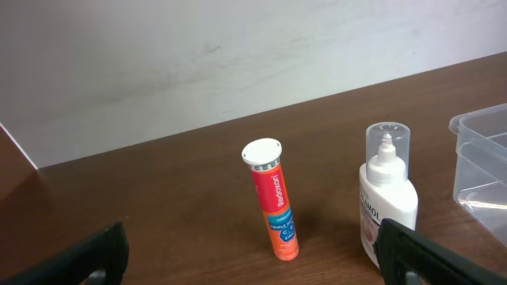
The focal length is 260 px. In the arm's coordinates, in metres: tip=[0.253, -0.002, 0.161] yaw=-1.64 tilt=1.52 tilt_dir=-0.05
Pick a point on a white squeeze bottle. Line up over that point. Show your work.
White squeeze bottle: at (388, 195)
Going straight down, the gripper lands: below the image
Error right in the image ≈ 0.089 m
Error up in the image ≈ 0.088 m
Image right, in the arm's axes = (cos(yaw), sin(yaw)) = (cos(-1.64), sin(-1.64)) = (-0.069, -0.998)
Image up, in the arm's axes = (-sin(yaw), cos(yaw)) = (0.998, -0.069)
Move = error right * image right + error up * image up = 0.089 * (-0.069, -0.998) + 0.088 * (0.998, -0.069) = (0.082, -0.095) m
New position = tip + move = (0.253, -0.002) + (0.082, -0.095) = (0.335, -0.097) m
Length of the move = sqrt(0.082^2 + (-0.095)^2) = 0.125 m
Lined up already (within 0.02 m)? 0.125 >= 0.02, so no
